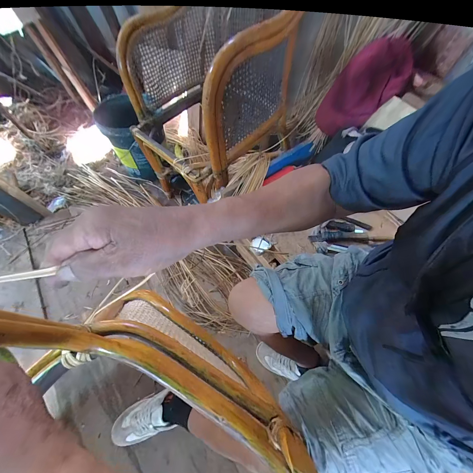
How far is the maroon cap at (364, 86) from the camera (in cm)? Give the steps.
Edges: (315, 123), (411, 46)
Real size ~ 39.5 cm
Apparent size = sqrt((411 - 315)**2 + (123 - 46)**2) = 123 px
Focal length ~ 220 px
Distance = focal length * real size / apparent size = 220 * 39.5 / 123 = 70.7 cm
